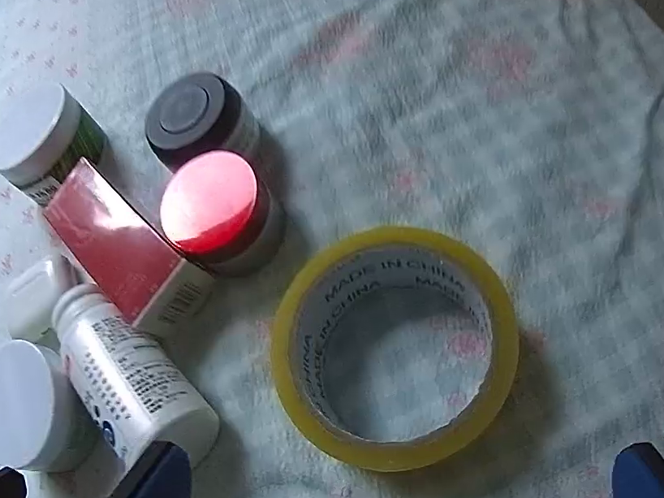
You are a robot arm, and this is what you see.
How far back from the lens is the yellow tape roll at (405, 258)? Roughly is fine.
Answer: The yellow tape roll at (405, 258) has a depth from the camera of 21 cm.
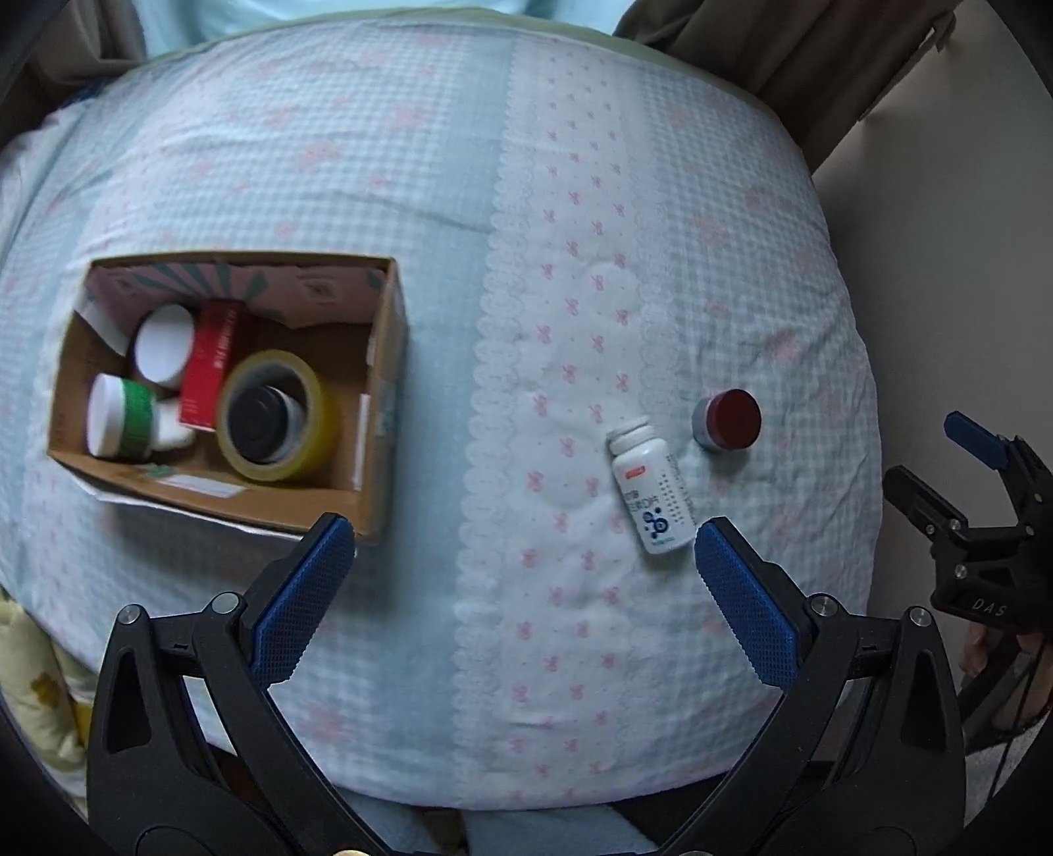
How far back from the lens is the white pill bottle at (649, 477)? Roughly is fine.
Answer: The white pill bottle at (649, 477) has a depth from the camera of 29 cm.
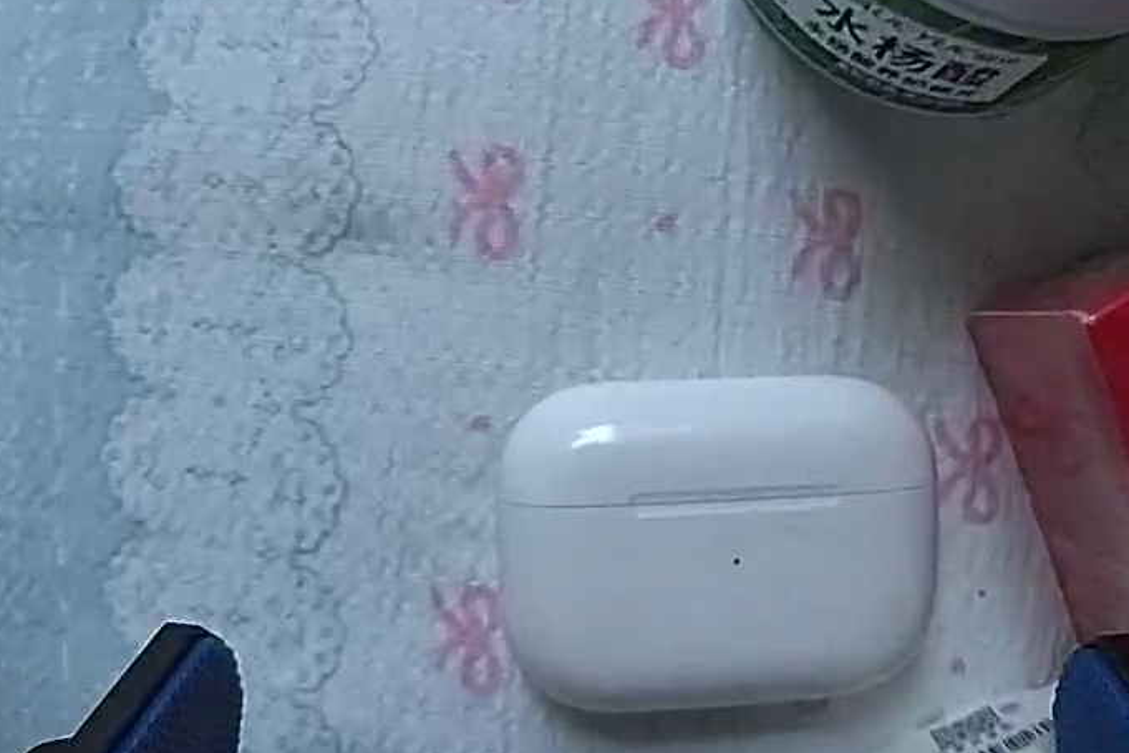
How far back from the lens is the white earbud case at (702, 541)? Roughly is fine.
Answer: The white earbud case at (702, 541) has a depth from the camera of 12 cm.
